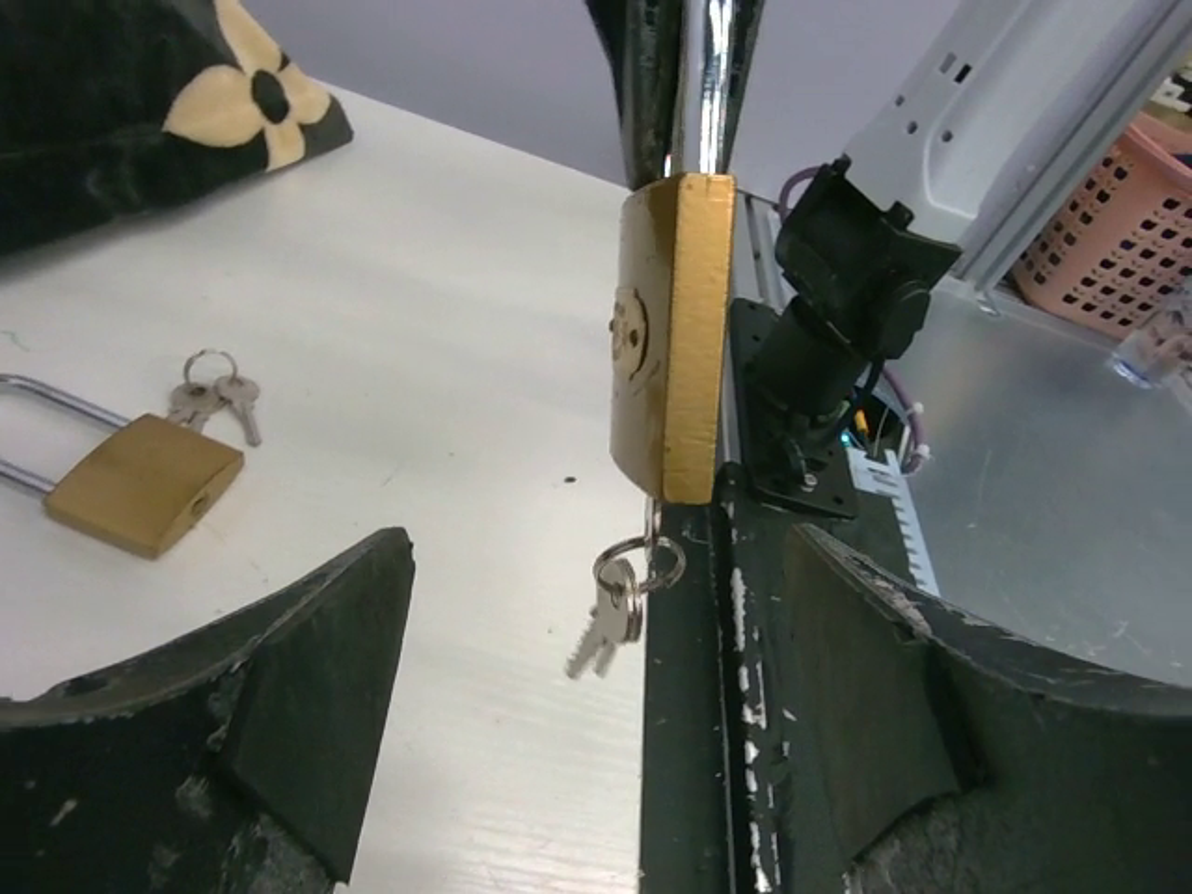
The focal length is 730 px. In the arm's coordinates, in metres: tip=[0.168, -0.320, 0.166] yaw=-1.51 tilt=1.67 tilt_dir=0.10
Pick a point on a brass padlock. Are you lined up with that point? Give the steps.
Brass padlock: at (677, 222)
Spot straight below the gripper: (595, 539)
Gap right in the image ≈ -0.007 m, after correcting for the viewing angle (in raw pixels, the point is right of the landing spot)
Gap up in the image ≈ 0.006 m
Image right, in the arm's axes = (cos(yaw), sin(yaw)) = (cos(-1.51), sin(-1.51)) = (0.061, -0.998)
Image up, in the arm's axes = (-sin(yaw), cos(yaw)) = (0.998, 0.061)
Move = gap right × image right + gap up × image up = -0.007 × (0.061, -0.998) + 0.006 × (0.998, 0.061) = (0.006, 0.007) m
Goal = tip + move = (0.168, -0.320) + (0.006, 0.007) = (0.174, -0.313) m
Distance to move = √(0.006² + 0.007²) = 0.009 m
Lined up (within 0.02 m)? 0.009 < 0.02, so yes
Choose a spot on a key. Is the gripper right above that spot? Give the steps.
Key: at (237, 390)
Spot straight below the gripper: (595, 539)
Gap right in the image ≈ -0.137 m
Gap up in the image ≈ 0.172 m
Image right, in the arm's axes = (cos(yaw), sin(yaw)) = (cos(-1.51), sin(-1.51)) = (0.061, -0.998)
Image up, in the arm's axes = (-sin(yaw), cos(yaw)) = (0.998, 0.061)
Move = gap right × image right + gap up × image up = -0.137 × (0.061, -0.998) + 0.172 × (0.998, 0.061) = (0.163, 0.147) m
Goal = tip + move = (0.168, -0.320) + (0.163, 0.147) = (0.331, -0.173) m
Distance to move = √(0.163² + 0.147²) = 0.219 m
Lined up (within 0.02 m)? 0.219 ≥ 0.02, so no
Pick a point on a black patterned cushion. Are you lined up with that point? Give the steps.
Black patterned cushion: at (138, 103)
Spot straight below the gripper: (595, 539)
Gap right in the image ≈ -0.224 m
Gap up in the image ≈ 0.295 m
Image right, in the arm's axes = (cos(yaw), sin(yaw)) = (cos(-1.51), sin(-1.51)) = (0.061, -0.998)
Image up, in the arm's axes = (-sin(yaw), cos(yaw)) = (0.998, 0.061)
Move = gap right × image right + gap up × image up = -0.224 × (0.061, -0.998) + 0.295 × (0.998, 0.061) = (0.281, 0.242) m
Goal = tip + move = (0.168, -0.320) + (0.281, 0.242) = (0.449, -0.078) m
Distance to move = √(0.281² + 0.242²) = 0.371 m
Lined up (within 0.02 m)? 0.371 ≥ 0.02, so no
